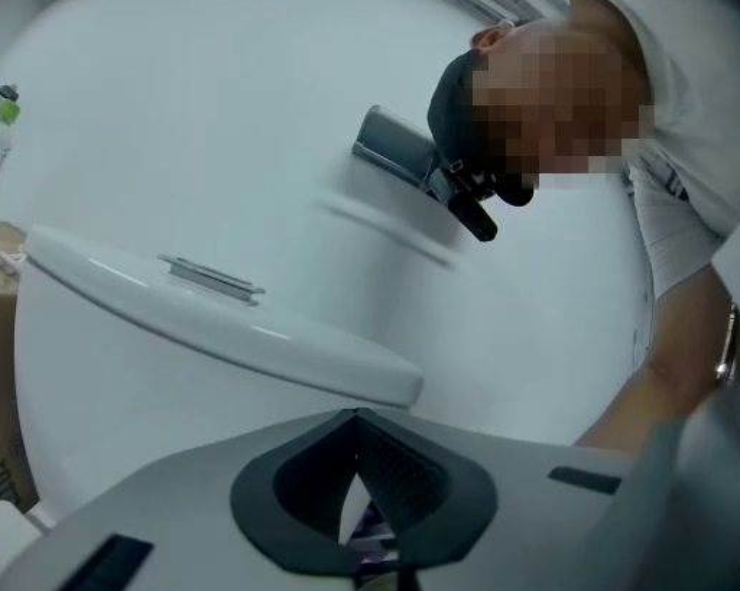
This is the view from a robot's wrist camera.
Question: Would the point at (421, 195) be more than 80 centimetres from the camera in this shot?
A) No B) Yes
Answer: A) No

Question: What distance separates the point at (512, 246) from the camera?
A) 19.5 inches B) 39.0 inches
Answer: A) 19.5 inches

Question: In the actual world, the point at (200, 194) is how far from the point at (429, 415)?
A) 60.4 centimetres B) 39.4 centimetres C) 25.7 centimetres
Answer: A) 60.4 centimetres

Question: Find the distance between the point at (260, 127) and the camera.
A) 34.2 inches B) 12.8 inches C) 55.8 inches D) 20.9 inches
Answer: B) 12.8 inches

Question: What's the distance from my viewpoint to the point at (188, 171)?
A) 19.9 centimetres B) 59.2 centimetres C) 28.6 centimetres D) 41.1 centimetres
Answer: C) 28.6 centimetres

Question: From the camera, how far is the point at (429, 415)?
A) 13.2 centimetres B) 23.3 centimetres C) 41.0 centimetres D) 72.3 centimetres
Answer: C) 41.0 centimetres

